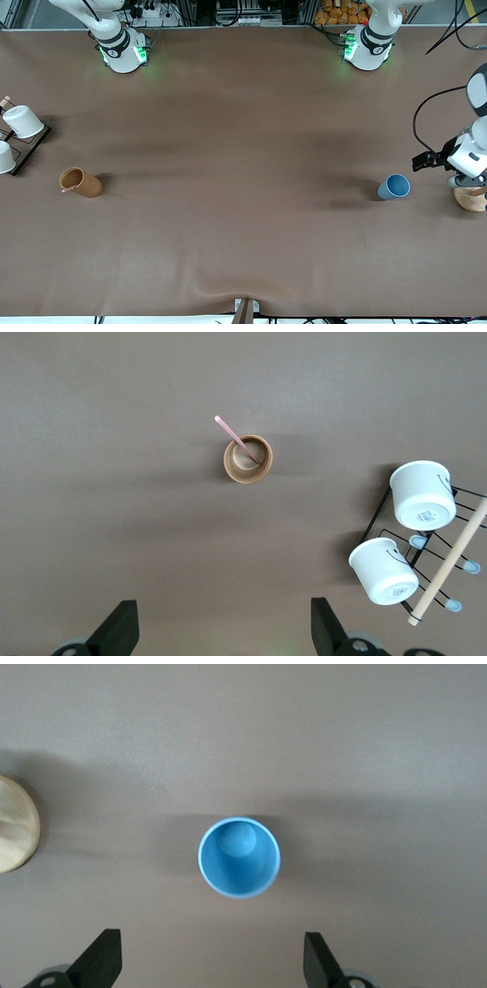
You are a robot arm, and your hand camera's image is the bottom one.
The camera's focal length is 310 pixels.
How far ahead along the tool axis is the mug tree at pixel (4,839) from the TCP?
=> 22.4 cm
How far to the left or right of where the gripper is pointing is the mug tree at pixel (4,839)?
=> left 27.6 cm
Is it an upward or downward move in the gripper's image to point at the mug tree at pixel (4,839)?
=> up
